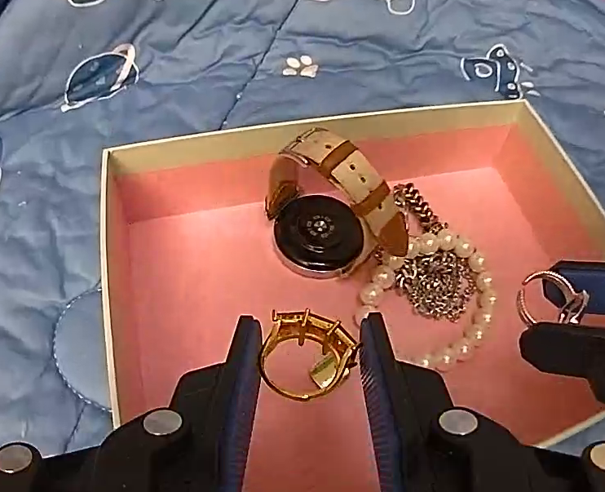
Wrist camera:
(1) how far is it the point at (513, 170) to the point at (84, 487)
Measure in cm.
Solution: Approx. 24.0 cm
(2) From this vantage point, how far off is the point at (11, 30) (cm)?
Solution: Approx. 22.1 cm
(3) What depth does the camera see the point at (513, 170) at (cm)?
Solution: Approx. 24.3 cm
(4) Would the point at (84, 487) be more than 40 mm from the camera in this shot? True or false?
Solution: True
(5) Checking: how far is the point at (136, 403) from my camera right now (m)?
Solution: Approx. 0.159 m
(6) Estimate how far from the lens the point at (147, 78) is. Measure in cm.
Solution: Approx. 27.2 cm
